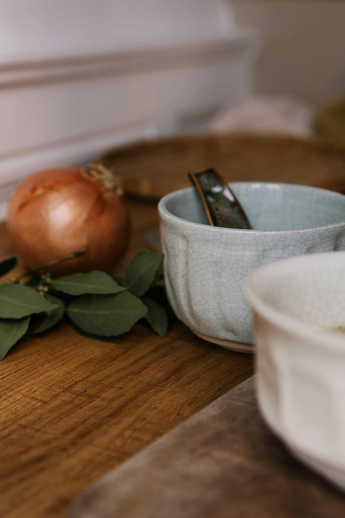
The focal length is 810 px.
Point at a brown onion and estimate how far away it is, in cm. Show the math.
Location: (69, 220)
Opposite edges: (7, 216), (129, 223)
Apparent size = √((129 − 7)² + (223 − 216)²) = 122 px
True size ≈ 8.2 cm
Distance from the camera = focal length × true size / apparent size = 810 × 8.2 / 122 = 54.4 cm
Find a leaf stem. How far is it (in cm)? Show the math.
Location: (51, 264)
Opposite edges: (12, 281), (87, 249)
Apparent size = √((87 − 12)² + (281 − 249)²) = 82 px
True size ≈ 5.1 cm
Distance from the camera = focal length × true size / apparent size = 810 × 5.1 / 82 = 50.4 cm
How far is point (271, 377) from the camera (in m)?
0.344
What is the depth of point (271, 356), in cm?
34.0
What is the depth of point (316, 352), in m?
0.327
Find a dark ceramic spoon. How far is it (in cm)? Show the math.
Location: (219, 200)
Opposite edges: (198, 172), (240, 228)
Apparent size = √((240 − 198)² + (228 − 172)²) = 70 px
True size ≈ 4.2 cm
Distance from the camera = focal length × true size / apparent size = 810 × 4.2 / 70 = 48.6 cm
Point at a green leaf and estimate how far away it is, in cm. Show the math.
Location: (106, 313)
Opposite edges: (67, 314), (146, 311)
Apparent size = √((146 − 67)² + (314 − 311)²) = 79 px
True size ≈ 4.6 cm
Distance from the camera = focal length × true size / apparent size = 810 × 4.6 / 79 = 47.2 cm
